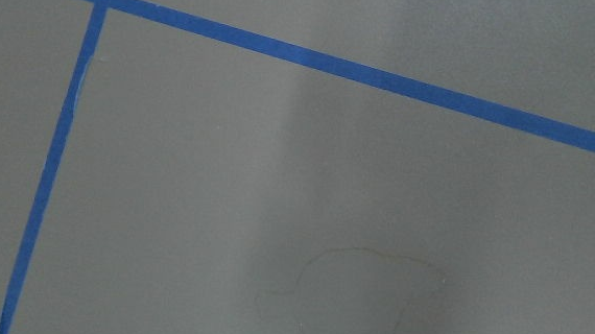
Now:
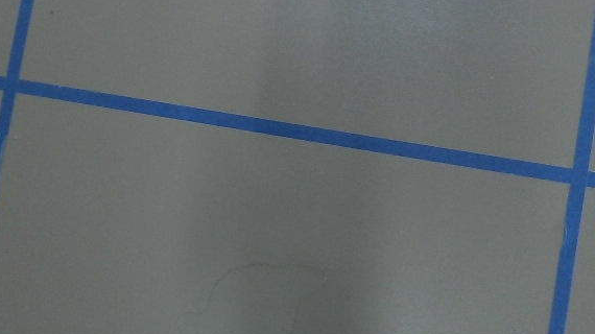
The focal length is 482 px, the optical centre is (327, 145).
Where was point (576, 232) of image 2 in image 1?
out of view
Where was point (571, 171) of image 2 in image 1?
out of view
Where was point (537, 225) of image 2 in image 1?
out of view
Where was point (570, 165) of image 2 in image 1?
out of view
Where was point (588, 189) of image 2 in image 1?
out of view
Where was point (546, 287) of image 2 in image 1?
out of view
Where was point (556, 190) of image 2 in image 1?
out of view
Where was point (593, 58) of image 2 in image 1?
out of view
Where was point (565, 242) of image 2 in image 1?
out of view
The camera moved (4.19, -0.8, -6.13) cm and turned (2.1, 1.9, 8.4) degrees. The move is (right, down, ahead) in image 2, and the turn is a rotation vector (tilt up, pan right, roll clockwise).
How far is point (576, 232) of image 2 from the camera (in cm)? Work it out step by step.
Match in image 1: out of view, so can't triangulate
Depth ≈ 31.5 cm
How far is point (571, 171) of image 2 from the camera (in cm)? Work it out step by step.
Match in image 1: out of view, so can't triangulate
Depth ≈ 31.7 cm
